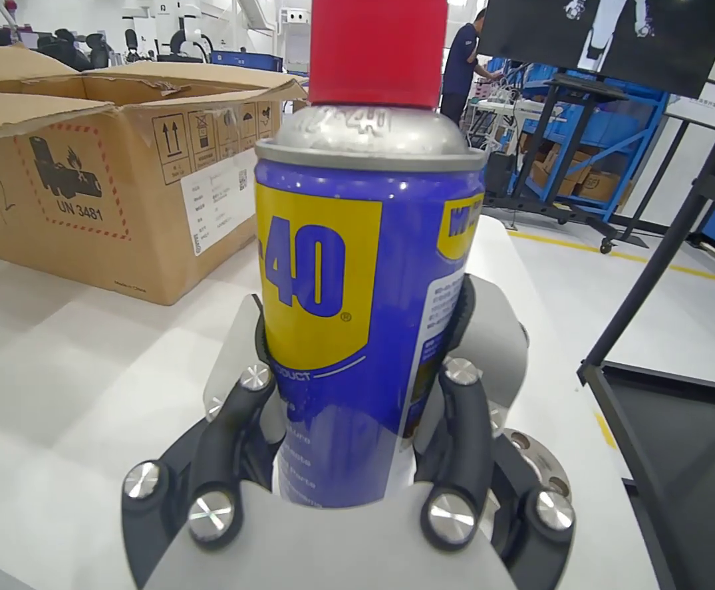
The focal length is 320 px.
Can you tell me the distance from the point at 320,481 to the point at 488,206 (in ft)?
9.266

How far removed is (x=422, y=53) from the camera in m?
0.067

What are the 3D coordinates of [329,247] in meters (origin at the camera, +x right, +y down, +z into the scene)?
(-0.007, -0.010, 0.070)

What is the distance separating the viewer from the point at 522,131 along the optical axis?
9.104ft

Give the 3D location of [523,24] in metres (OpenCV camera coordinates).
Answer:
(1.028, -1.675, 1.877)

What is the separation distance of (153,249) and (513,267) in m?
0.418

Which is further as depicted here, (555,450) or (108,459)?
(555,450)

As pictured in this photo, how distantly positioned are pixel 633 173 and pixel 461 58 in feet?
6.243

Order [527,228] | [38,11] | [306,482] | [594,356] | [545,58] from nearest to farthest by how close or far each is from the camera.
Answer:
[306,482] → [594,356] → [545,58] → [527,228] → [38,11]

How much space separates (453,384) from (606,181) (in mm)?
3503

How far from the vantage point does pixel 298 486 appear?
0.386ft

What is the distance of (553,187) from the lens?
247.0cm

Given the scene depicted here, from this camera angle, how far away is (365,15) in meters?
0.063

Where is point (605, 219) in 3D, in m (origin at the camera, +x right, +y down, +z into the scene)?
(2.180, -0.667, 2.746)

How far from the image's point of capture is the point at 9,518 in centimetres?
13.7

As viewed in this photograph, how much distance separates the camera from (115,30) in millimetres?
4171

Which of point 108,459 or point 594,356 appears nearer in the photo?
point 108,459

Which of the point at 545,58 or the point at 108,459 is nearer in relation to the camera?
the point at 108,459

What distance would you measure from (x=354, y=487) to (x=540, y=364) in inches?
9.56

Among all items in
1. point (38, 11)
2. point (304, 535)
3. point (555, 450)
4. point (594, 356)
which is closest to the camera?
point (304, 535)

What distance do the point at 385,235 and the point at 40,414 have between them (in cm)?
25.8

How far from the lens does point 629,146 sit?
2494 millimetres

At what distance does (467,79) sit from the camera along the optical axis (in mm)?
3188
